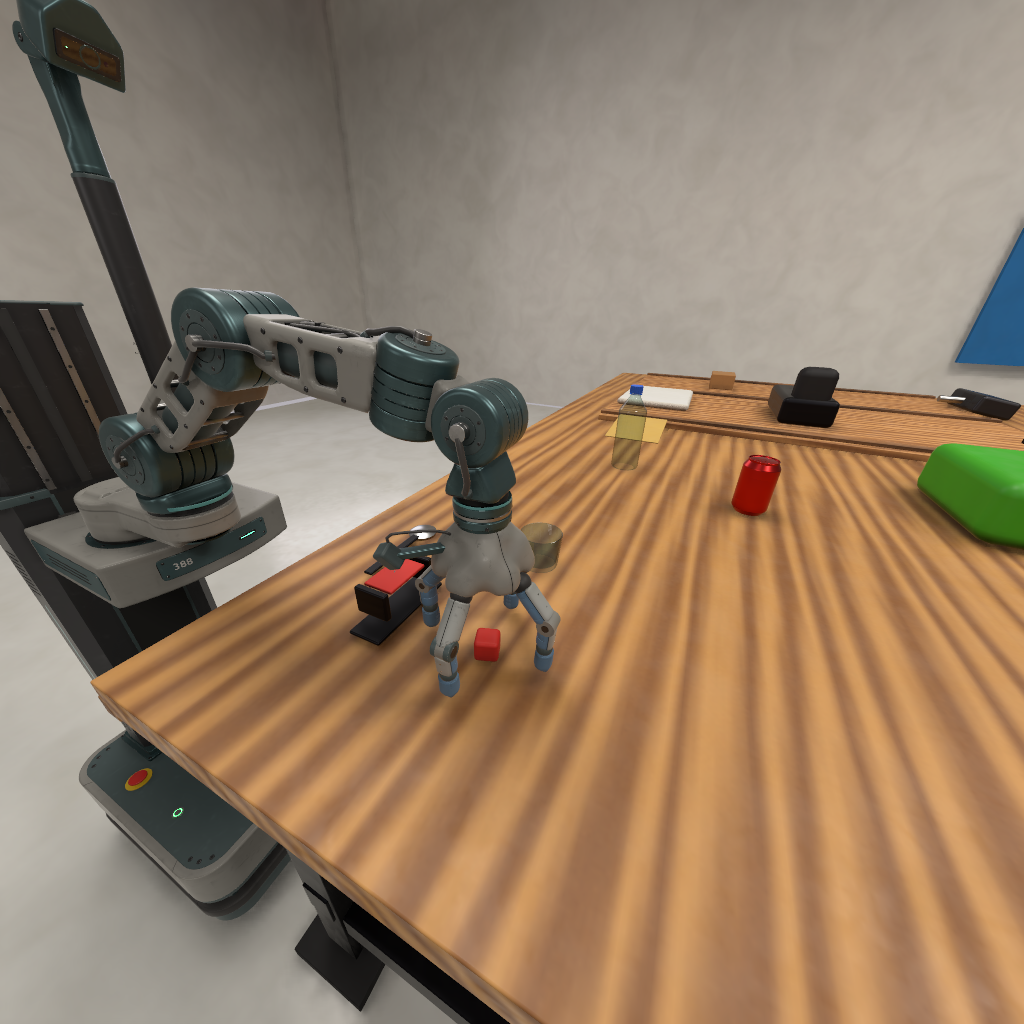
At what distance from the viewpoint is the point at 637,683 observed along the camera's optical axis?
0.449m

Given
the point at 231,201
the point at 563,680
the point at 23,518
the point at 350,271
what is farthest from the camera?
the point at 350,271

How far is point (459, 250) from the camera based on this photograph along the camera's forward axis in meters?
5.494

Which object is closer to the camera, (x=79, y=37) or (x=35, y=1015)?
(x=79, y=37)

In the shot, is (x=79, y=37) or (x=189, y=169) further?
(x=189, y=169)

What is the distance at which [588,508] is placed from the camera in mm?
852

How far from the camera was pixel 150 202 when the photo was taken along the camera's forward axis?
153.49 inches

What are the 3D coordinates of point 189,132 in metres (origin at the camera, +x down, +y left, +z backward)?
(-3.964, 3.369, -4.051)

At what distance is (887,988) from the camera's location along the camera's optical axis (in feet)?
0.814

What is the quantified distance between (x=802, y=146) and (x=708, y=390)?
3667mm

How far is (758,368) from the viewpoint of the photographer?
179.95 inches

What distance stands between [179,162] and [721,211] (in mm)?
5717

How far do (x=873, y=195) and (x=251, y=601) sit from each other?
19.024ft

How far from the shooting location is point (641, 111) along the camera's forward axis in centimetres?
410.7

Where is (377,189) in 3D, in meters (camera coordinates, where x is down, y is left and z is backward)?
(-4.692, 1.957, -5.643)

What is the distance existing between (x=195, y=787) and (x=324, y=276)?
6.707 meters

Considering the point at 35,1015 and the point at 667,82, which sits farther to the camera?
the point at 667,82

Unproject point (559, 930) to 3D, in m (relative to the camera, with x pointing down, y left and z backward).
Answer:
(0.289, -0.033, -0.268)

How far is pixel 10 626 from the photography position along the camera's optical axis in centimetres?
163.5

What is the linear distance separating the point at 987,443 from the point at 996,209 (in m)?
4.117

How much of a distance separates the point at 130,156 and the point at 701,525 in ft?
19.813

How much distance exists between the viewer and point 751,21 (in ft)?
11.645

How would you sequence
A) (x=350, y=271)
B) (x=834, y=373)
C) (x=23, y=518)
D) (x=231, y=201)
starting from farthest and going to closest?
(x=350, y=271)
(x=231, y=201)
(x=834, y=373)
(x=23, y=518)
